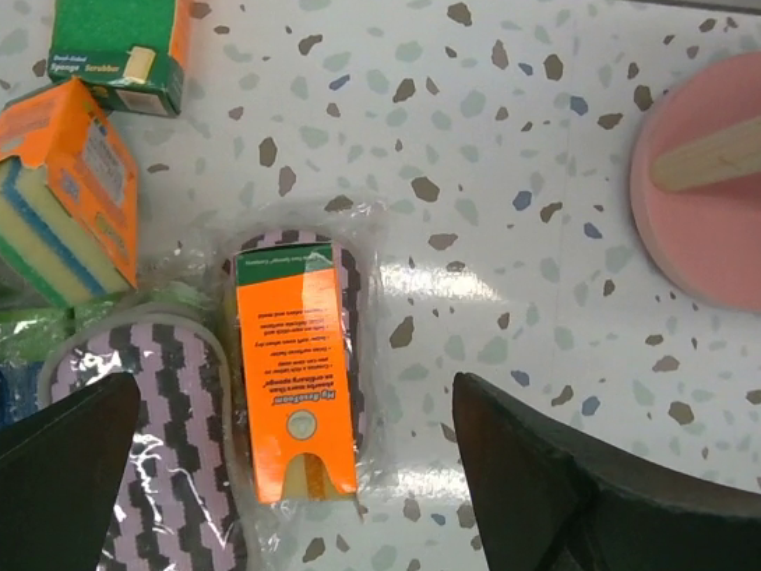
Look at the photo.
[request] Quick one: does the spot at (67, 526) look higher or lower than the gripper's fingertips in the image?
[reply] lower
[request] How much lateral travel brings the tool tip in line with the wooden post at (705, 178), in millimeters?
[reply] 241 to the right
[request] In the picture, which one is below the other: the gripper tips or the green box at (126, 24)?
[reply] the gripper tips
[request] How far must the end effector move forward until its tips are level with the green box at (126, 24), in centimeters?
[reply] 25.2
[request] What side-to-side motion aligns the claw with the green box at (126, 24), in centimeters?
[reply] 10.7 to the left
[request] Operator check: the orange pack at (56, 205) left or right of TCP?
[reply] left
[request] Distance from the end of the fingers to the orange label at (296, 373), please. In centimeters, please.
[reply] 9.9
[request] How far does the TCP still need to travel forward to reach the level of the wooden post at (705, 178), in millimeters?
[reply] 187
